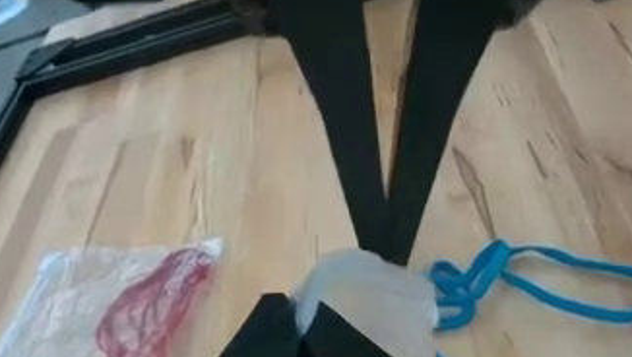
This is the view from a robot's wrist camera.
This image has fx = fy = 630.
Which is at a greater distance from the camera, the spot at pixel (444, 80) or the spot at pixel (518, 167)?
The spot at pixel (518, 167).

Tell me how far into the scene the spot at pixel (600, 309) sits, measured from the camera. (in centimetres)
~31.1 cm.

Which is further into the scene, the spot at pixel (588, 136) or the spot at pixel (528, 68)?
The spot at pixel (528, 68).

Which is nearer to us in this shot, the spot at pixel (433, 117) or the spot at pixel (99, 134)?
The spot at pixel (433, 117).

How much is the distance from the spot at pixel (444, 80) to the spot at pixel (518, 167) (centimetres)?
~27.6 cm.

